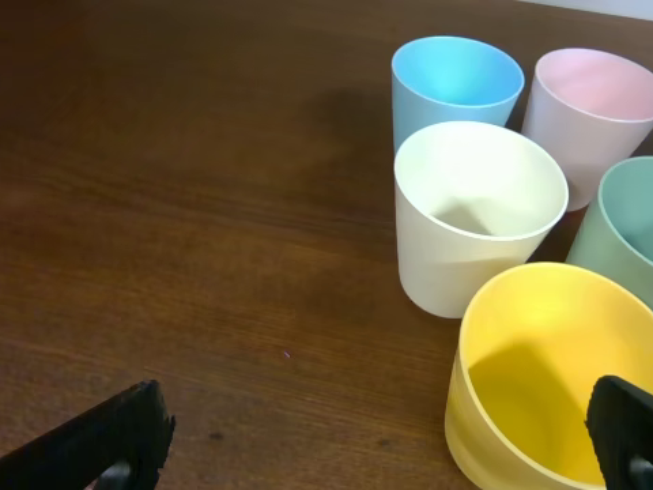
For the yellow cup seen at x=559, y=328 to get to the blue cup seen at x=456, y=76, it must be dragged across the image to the left.
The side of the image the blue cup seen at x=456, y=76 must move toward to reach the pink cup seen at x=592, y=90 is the right.
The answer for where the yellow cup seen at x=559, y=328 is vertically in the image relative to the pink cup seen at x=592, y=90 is down.
